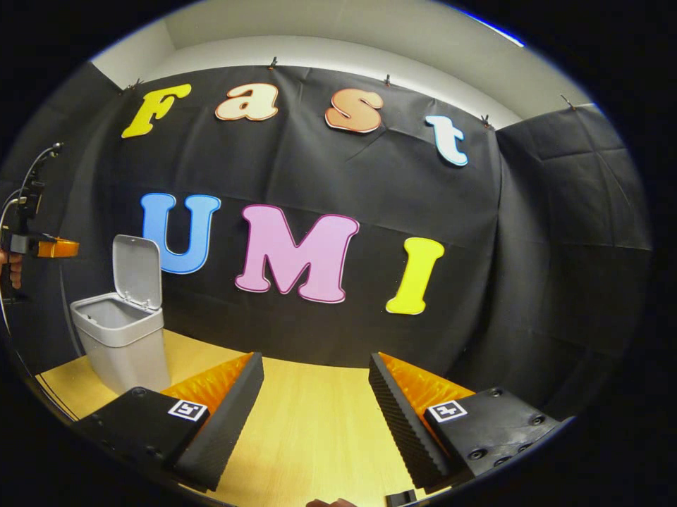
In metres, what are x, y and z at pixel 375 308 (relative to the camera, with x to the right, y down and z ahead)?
(0.138, 0.223, 0.795)

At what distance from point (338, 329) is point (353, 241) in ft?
1.210

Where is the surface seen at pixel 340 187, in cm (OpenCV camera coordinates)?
(1.2, -24.7, 72.1)

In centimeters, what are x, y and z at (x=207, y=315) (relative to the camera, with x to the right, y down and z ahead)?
(-50.6, 27.8, 74.7)

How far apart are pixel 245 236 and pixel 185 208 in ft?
0.882

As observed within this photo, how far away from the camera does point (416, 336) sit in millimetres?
831

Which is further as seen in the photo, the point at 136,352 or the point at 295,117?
the point at 295,117

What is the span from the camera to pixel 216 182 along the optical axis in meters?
0.672

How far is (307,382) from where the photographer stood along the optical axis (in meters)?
0.693

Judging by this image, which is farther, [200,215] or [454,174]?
[454,174]

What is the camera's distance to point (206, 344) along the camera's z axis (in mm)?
784

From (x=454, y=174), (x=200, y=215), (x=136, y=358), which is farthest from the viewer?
(x=454, y=174)

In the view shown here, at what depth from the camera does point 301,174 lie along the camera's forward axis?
0.704 metres

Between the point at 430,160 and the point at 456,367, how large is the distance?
1.045 m

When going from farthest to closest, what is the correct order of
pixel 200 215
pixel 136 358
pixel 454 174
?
pixel 454 174
pixel 200 215
pixel 136 358

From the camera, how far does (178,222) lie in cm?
66.8

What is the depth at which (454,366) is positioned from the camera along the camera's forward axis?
34.55 inches

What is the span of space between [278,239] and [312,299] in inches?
10.32

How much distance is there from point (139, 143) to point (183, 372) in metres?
1.102

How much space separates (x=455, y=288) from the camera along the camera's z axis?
0.812 metres

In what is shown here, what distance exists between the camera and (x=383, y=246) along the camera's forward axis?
2.486 ft

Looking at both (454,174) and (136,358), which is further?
(454,174)

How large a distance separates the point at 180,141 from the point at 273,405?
1.126m
